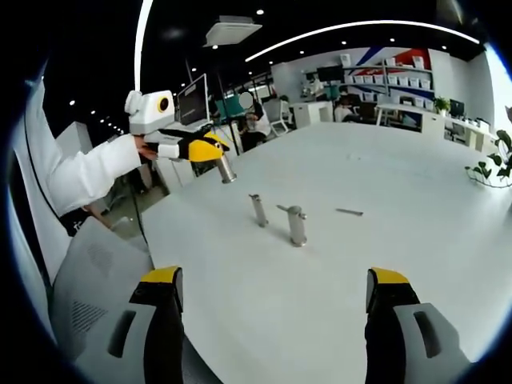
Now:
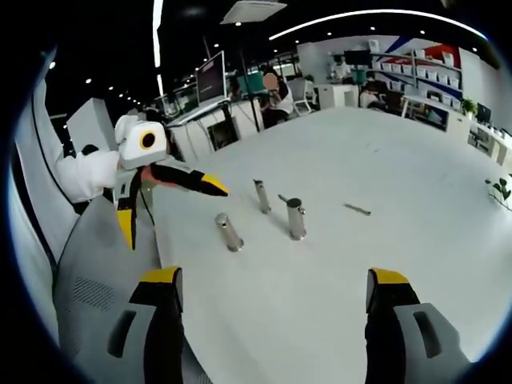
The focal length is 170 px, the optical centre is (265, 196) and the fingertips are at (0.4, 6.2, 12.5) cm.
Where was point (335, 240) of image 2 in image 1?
[335, 241]
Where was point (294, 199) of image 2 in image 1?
[293, 207]
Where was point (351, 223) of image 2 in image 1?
[346, 226]
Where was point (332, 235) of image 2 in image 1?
[331, 238]
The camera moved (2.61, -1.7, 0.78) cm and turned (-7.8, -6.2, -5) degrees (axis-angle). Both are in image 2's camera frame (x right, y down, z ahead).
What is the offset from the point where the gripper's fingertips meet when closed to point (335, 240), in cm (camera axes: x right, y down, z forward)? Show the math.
Same point in image 1: (335, 241)
Lens distortion: small
With the camera's turn undone = (335, 241) rotated by (7.8, 6.2, 5) degrees = (352, 225)
Disparity in x = 352 - 335 = 17 px
Pixels from centre = 352 - 265 = 87 px
Depth = (focal length * move right - pixels from centre * move ahead) / disparity = (170 * 2.61 - 87 * 0.78) / 17 = (443.7 - 67.86) / 17 = 375.84 / 17 = 22.1 cm
Right of the camera ~ 9.8 cm
Down from the camera ~ 6.3 cm
Offset = (right, down, depth) - fingertips = (9.8, 6.3, 22.1) - (0.4, 6.2, 12.5) = (9.4, 0.1, 9.6) cm
Would the fingertips close on that exact spot? no
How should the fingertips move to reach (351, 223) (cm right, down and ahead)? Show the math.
Same point in image 1: (346, 226)
Lens distortion: small
With the camera's turn undone = (346, 226) rotated by (7.8, 6.2, 5) degrees = (366, 212)
Disparity in x = 366 - 351 = 15 px
Pixels from centre = 366 - 265 = 101 px
Depth = (focal length * move right - pixels from centre * move ahead) / disparity = (170 * 2.61 - 101 * 0.78) / 15 = (443.7 - 78.78) / 15 = 364.92 / 15 = 24.3 cm
Right of the camera ~ 13.5 cm
Down from the camera ~ 4.4 cm
Offset = (right, down, depth) - fingertips = (13.5, 4.4, 24.3) - (0.4, 6.2, 12.5) = (13.1, -1.8, 11.8) cm
Would the fingertips close on that exact spot? no
